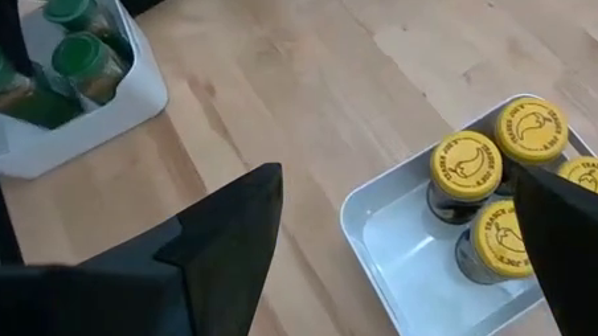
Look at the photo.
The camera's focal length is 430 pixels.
During a right-to-left gripper sweep in the camera's view, is the green-lidded spice jar at x=19, y=95 reached before or after the gripper's present spot? after
Looking from the bottom of the picture upward, is the green-lidded spice jar at x=19, y=95 seen later than the green jar at x=72, y=8? no
